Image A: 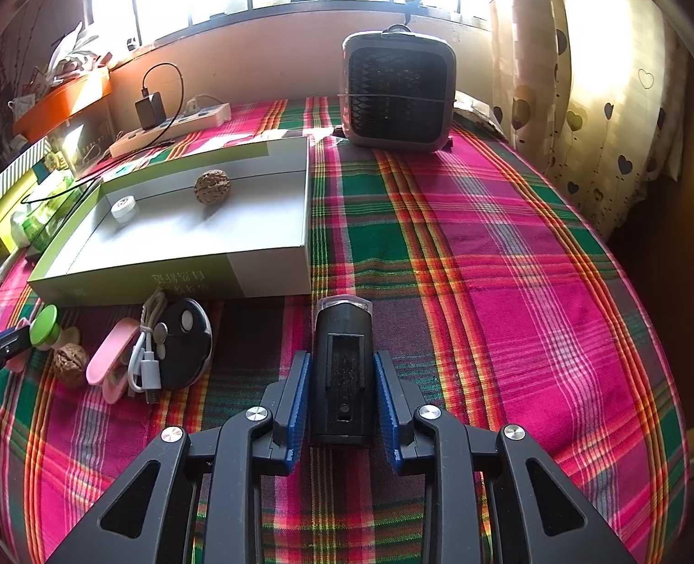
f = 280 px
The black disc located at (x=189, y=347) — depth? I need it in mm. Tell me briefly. I'd estimate 112 mm.
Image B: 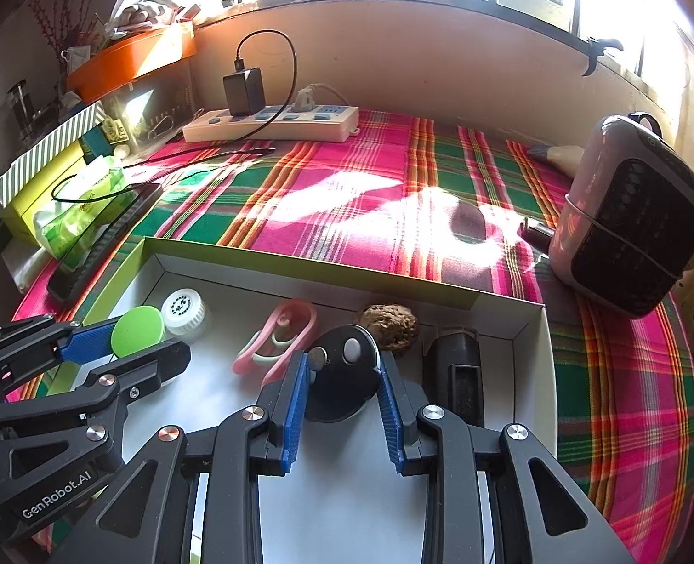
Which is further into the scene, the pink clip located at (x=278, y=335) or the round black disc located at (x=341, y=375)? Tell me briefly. The pink clip is farther.
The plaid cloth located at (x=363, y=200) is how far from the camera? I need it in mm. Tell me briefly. I'd say 222 mm.
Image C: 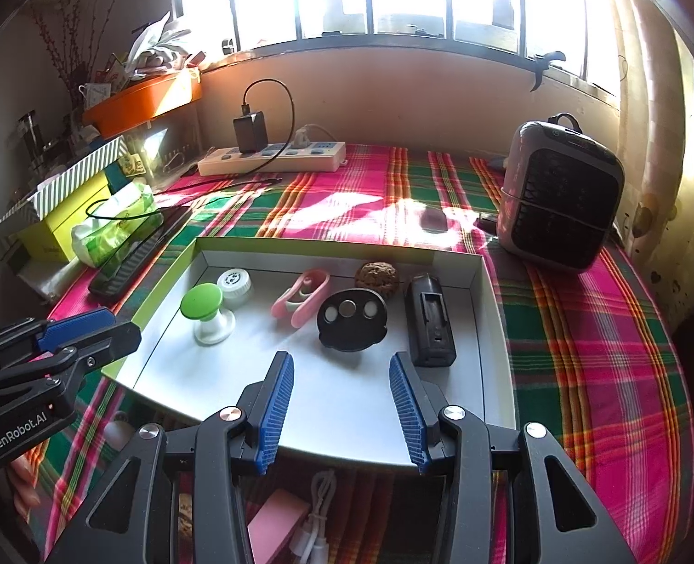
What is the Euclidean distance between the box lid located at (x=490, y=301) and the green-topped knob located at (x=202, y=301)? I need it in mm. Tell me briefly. Looks like 192 mm.
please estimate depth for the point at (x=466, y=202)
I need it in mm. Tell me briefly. Looks like 325 mm.
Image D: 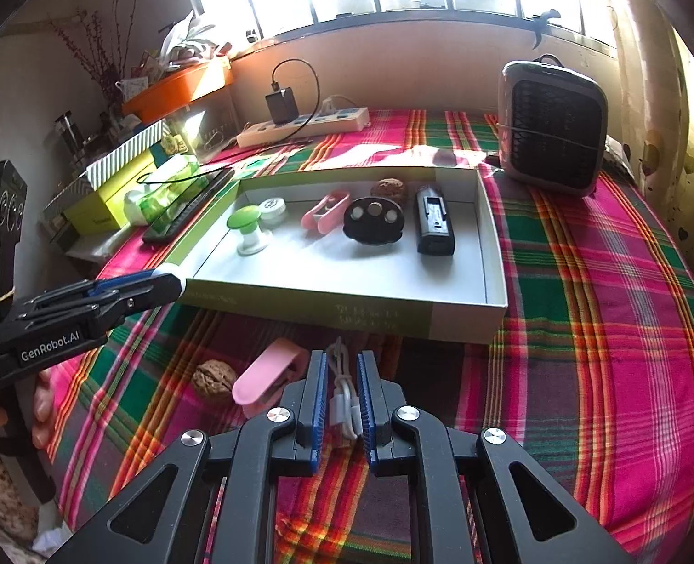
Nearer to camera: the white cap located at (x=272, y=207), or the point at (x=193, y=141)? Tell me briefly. The white cap located at (x=272, y=207) is the nearer one.
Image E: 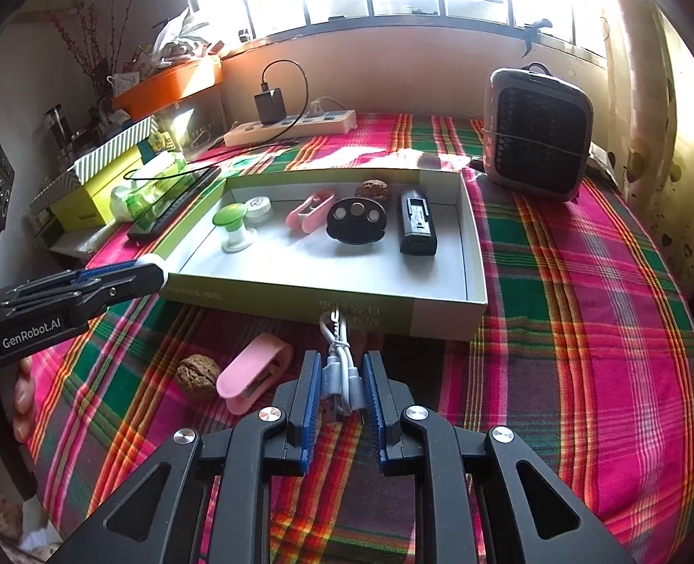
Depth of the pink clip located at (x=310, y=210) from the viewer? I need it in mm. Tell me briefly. Approximately 242 mm.
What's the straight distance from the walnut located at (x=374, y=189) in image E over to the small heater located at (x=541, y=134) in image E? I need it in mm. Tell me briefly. I get 179 mm.
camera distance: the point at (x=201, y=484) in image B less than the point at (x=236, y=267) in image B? Yes.
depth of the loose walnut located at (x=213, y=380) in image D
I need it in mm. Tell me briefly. It's about 138 mm away.
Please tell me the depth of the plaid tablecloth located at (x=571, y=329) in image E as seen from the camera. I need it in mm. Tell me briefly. Estimated at 146 mm.
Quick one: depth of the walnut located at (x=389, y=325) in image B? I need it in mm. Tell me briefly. 120 mm.
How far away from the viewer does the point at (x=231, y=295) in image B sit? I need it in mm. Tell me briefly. Its depth is about 163 mm.
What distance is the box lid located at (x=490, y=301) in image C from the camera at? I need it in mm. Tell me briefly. Close to 167 mm.
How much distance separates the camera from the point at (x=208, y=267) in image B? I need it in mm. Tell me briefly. I'd estimate 158 mm.
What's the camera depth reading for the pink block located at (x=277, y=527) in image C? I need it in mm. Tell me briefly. The depth is 90 mm.
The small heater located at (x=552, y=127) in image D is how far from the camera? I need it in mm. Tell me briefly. Roughly 181 mm from the viewpoint.
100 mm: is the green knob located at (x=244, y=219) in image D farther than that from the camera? Yes.
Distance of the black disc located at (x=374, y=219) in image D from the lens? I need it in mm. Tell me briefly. 211 mm, roughly.
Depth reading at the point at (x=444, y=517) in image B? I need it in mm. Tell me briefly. Close to 41 mm.
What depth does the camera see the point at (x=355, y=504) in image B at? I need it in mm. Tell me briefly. Maybe 95 mm.
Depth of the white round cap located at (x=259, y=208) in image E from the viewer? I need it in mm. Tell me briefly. Approximately 247 mm.
